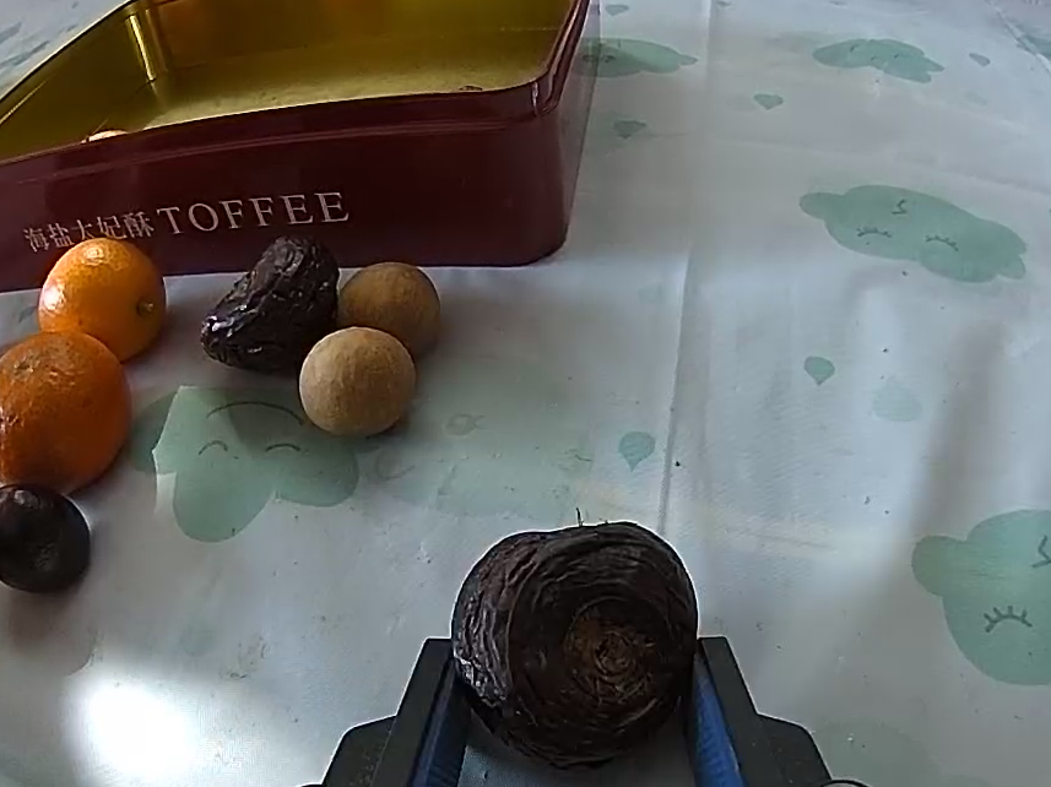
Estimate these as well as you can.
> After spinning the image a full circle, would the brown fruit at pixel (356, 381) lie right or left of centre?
left
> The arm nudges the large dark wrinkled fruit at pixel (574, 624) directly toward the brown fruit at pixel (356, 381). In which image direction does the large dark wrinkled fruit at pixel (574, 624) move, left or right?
left
